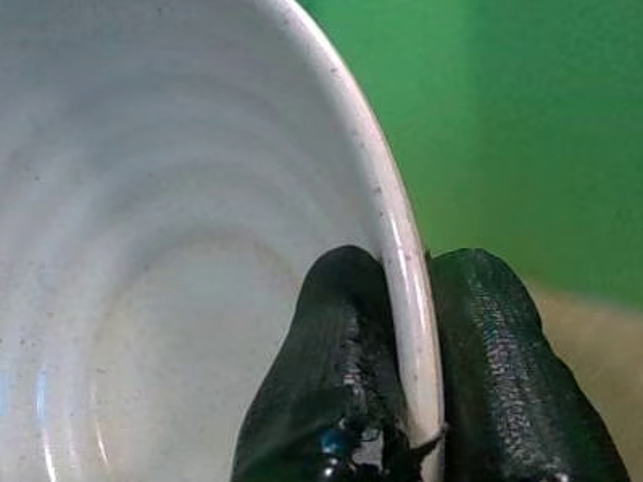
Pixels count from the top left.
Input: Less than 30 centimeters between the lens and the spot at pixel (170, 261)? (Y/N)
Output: Y
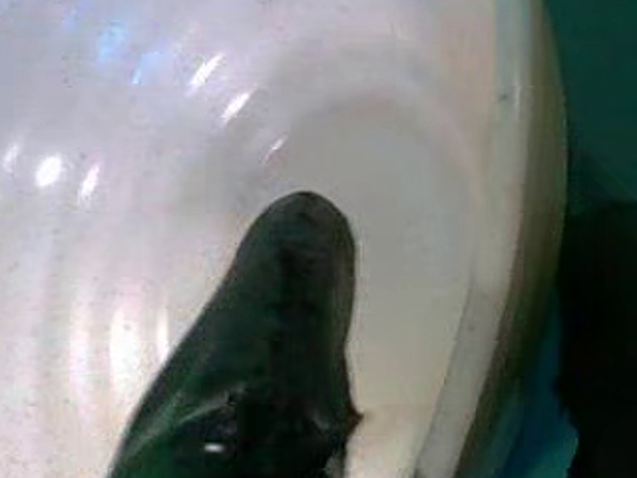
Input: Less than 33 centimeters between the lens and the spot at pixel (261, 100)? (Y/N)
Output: Y
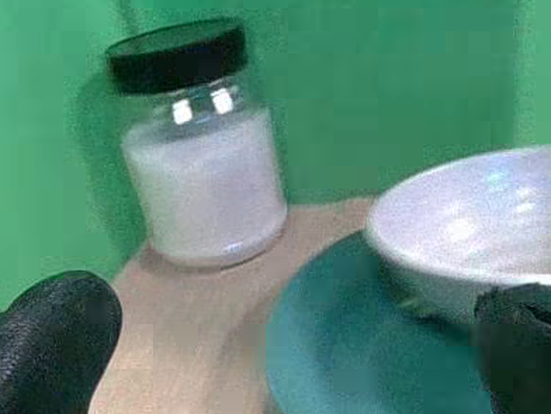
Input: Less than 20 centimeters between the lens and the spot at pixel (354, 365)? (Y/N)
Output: N
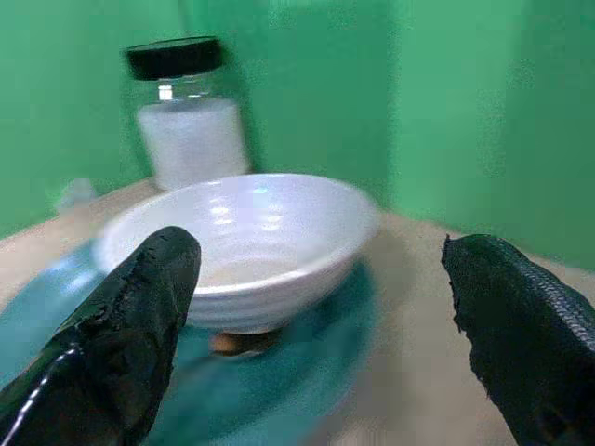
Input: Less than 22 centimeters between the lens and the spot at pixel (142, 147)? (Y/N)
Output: N
